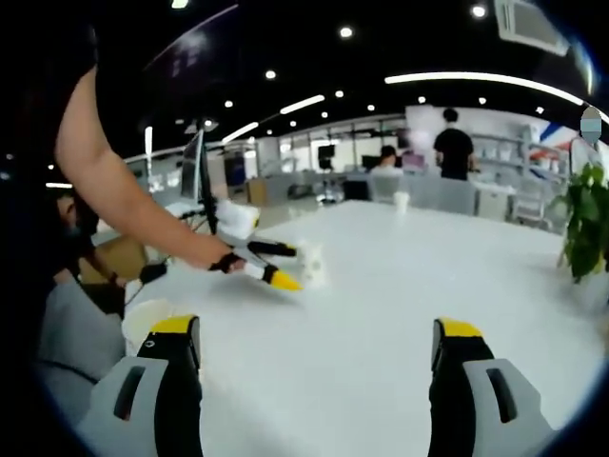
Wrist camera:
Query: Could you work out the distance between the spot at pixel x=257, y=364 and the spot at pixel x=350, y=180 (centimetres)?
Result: About 470.6 centimeters apart.
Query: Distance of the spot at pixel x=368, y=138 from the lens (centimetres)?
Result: Approximately 515.9 centimeters.
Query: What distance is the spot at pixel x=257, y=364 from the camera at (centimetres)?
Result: The depth is 21.4 centimeters.
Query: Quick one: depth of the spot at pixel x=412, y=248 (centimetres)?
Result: The depth is 50.8 centimeters.
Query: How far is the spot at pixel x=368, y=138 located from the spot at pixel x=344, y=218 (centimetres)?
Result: My estimate is 524.3 centimeters.
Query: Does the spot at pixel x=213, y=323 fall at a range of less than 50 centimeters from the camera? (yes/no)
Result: yes
